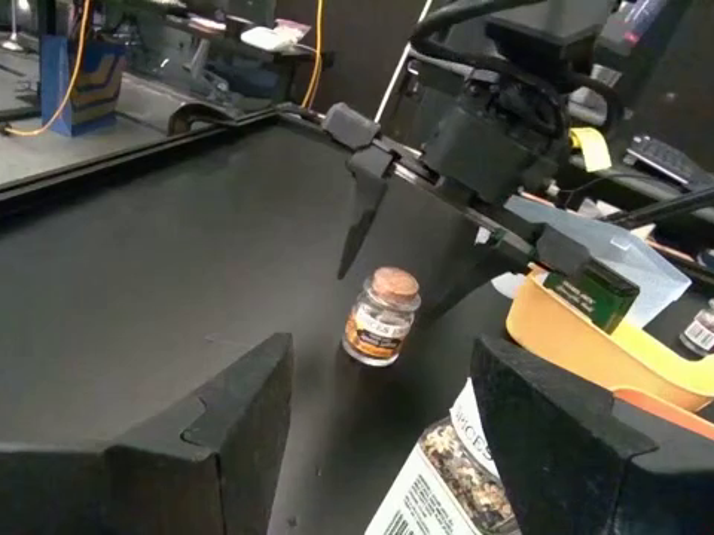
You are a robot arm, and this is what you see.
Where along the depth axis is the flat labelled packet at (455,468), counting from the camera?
16.9 centimetres
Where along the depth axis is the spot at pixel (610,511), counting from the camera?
6.2 centimetres
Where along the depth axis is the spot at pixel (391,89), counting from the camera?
113.6 centimetres
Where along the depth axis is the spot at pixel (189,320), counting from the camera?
31.2 centimetres
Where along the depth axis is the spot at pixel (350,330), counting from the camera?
32.4 centimetres
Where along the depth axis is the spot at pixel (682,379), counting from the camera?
38.9 centimetres
